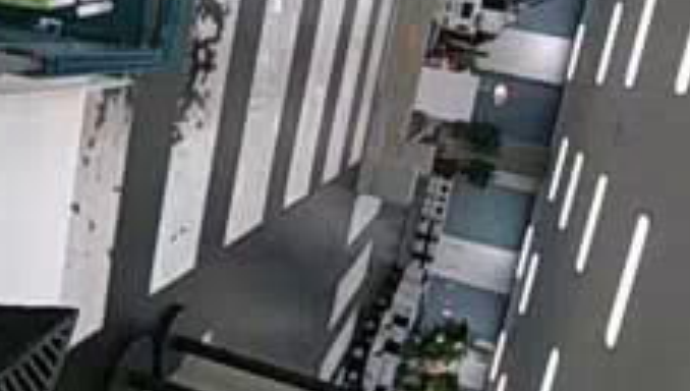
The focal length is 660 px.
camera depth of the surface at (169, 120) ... 7.8 feet.
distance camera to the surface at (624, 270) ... 21.4 feet.
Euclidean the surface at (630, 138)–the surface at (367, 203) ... 9.8 feet.
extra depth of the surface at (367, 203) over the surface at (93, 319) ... 18.1 feet.
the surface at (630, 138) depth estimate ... 24.3 feet.
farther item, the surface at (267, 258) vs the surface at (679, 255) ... The surface at (679, 255).
